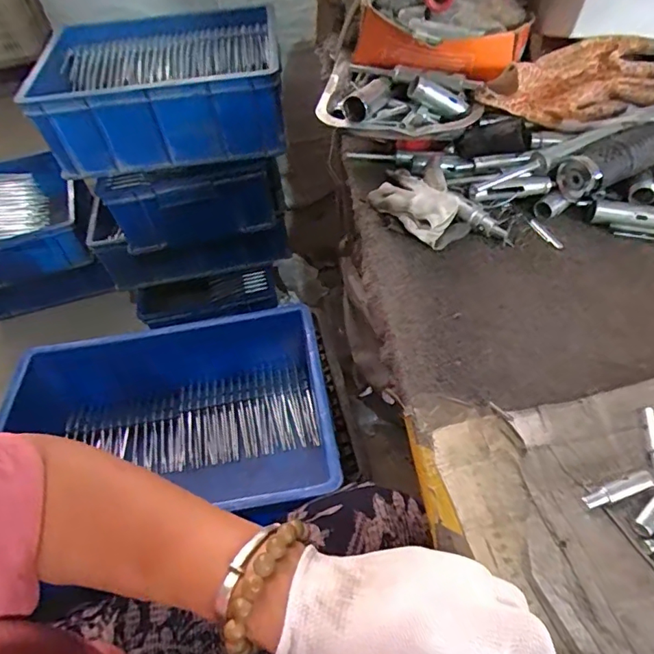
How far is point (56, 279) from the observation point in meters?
1.167

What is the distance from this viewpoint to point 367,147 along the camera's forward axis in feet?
1.920

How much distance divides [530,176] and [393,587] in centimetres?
41.2

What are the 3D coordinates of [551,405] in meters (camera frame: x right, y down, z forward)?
(0.171, 0.060, 0.372)

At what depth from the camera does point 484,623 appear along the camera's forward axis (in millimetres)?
236

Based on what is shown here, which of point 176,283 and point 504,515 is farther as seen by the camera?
point 176,283

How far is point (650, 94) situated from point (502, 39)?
0.526 feet

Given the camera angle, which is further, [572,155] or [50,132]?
[50,132]

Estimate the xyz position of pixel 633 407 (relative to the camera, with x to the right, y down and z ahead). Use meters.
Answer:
(0.236, 0.062, 0.374)

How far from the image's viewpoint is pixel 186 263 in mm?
1042

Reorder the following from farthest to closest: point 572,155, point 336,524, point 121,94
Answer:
1. point 121,94
2. point 572,155
3. point 336,524

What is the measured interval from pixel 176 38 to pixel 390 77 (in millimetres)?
538

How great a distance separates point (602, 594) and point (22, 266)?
1223 mm

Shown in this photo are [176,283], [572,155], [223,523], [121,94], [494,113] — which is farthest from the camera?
[176,283]

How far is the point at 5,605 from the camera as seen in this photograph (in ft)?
0.978

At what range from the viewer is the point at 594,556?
30.7 cm

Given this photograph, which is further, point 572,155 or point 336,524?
point 572,155

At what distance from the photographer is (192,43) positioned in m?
0.884

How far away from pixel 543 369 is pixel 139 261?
0.869 meters

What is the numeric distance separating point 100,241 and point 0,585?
0.784m

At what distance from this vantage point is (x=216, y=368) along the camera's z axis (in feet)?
2.387

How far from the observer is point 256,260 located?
1076mm

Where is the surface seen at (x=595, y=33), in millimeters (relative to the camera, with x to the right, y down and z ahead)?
(285, -312, 513)
